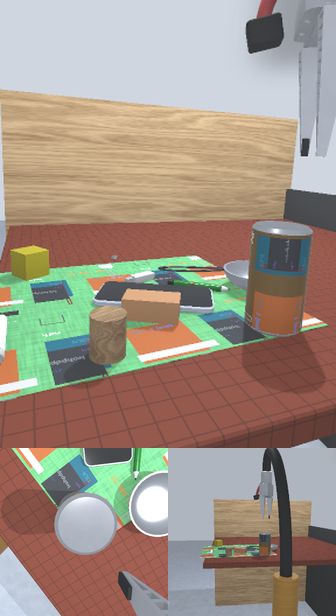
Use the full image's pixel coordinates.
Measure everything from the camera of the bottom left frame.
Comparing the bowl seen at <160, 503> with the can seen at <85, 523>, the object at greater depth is the bowl.
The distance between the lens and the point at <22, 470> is 0.280 meters.
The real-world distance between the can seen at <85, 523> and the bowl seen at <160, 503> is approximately 0.184 meters.
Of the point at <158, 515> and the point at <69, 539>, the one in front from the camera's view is the point at <69, 539>.
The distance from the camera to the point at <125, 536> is 0.323 meters.
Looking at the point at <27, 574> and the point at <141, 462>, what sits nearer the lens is the point at <141, 462>.
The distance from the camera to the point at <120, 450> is 0.280 meters.
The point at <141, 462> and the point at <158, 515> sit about 0.092 meters from each other.
